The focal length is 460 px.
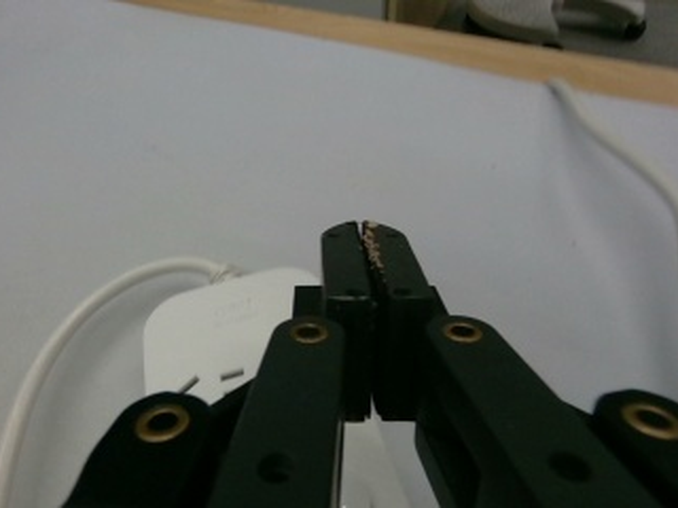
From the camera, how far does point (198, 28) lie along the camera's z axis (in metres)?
0.427

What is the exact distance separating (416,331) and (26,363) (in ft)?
0.594

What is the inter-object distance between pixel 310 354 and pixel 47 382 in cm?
16.2

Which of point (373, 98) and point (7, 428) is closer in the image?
point (7, 428)

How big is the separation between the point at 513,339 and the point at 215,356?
118mm

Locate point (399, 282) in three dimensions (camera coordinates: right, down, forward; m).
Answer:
(0.011, 0.005, 0.084)

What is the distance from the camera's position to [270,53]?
0.382 meters

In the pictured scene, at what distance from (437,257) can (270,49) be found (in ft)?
0.861

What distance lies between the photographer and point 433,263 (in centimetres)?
21.7

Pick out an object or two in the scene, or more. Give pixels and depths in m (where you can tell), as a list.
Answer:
- cable (674, 200)
- power strip (215, 331): 0.157 m

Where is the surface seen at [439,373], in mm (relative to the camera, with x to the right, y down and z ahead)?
(15, 18, 69)

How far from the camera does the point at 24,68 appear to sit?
38.1cm

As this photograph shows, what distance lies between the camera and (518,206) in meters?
0.243

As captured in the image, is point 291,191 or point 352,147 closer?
point 291,191

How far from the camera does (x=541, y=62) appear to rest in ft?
1.278

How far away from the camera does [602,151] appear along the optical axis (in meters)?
0.273

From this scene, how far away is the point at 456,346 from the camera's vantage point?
7.0 centimetres

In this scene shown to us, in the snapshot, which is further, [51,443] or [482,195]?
[482,195]
